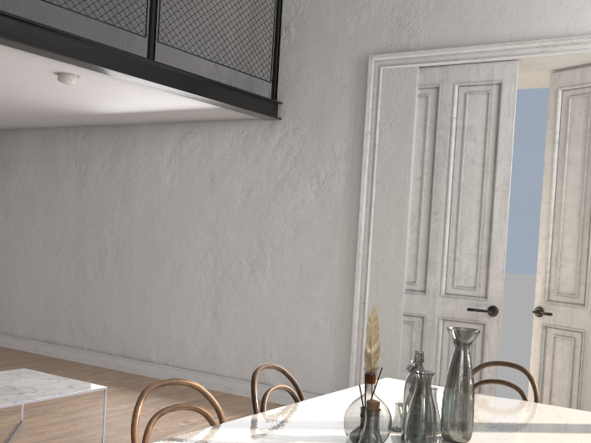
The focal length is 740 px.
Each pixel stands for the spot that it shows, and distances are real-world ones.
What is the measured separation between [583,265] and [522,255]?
42457 millimetres

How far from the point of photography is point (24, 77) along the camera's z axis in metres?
5.42

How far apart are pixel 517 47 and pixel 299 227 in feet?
7.44

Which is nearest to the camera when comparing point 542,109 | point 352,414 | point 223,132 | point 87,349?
point 352,414

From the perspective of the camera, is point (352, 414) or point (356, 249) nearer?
point (352, 414)

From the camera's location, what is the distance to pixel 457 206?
18.3 feet

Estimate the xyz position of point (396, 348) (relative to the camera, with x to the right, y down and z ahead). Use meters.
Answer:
(0.79, 1.00, 5.75)

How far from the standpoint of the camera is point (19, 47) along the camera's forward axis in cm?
444

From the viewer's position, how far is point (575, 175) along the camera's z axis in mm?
5373

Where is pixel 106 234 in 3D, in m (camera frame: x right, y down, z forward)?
(-1.93, 0.14, 7.65)

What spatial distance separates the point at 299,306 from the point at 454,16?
2.64 m

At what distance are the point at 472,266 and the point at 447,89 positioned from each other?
136 centimetres

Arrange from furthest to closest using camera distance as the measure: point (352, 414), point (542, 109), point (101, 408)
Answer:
point (542, 109) > point (101, 408) > point (352, 414)

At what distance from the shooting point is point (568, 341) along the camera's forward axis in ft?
17.4

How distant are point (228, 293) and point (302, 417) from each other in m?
4.08

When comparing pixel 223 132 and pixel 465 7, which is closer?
pixel 465 7

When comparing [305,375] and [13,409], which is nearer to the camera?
[13,409]

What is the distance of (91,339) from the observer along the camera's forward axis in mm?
7700

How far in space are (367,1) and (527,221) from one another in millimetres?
41946

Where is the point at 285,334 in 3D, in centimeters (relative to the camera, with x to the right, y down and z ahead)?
(-8, 97, 634)

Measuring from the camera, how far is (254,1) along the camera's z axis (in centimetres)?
614

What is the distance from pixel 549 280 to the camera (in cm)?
549

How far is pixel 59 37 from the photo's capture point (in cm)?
462
